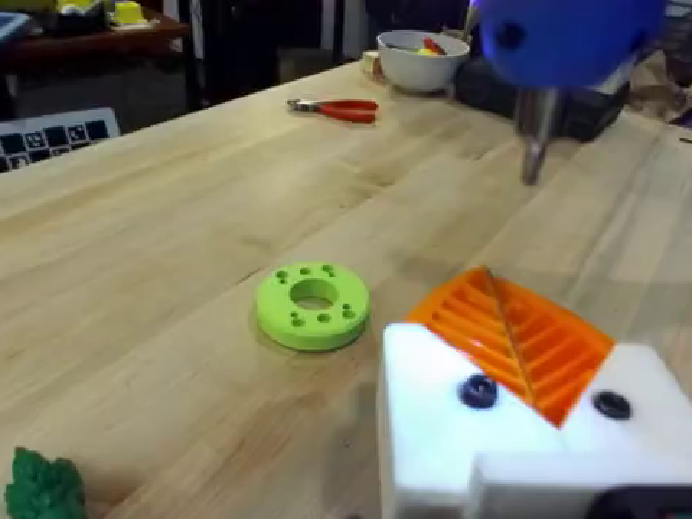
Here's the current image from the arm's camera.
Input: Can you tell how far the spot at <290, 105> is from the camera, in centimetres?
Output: 77.8
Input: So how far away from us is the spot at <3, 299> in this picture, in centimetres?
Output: 41.2
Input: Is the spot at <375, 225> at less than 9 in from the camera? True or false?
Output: False.
